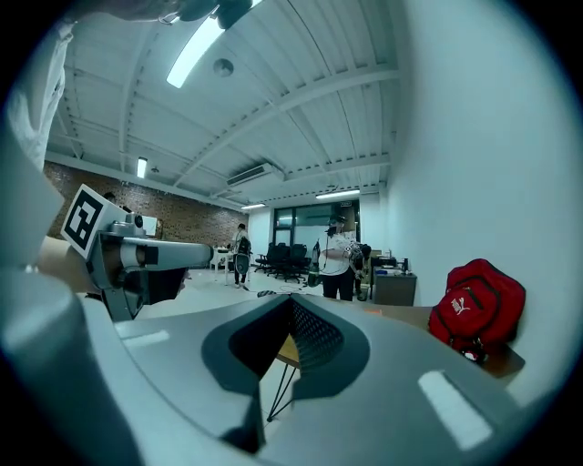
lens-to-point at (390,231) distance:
2.9m
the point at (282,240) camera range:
5.1m
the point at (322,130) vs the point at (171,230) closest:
the point at (322,130)
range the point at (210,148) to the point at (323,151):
2.2m
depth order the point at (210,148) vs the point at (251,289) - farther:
the point at (251,289)
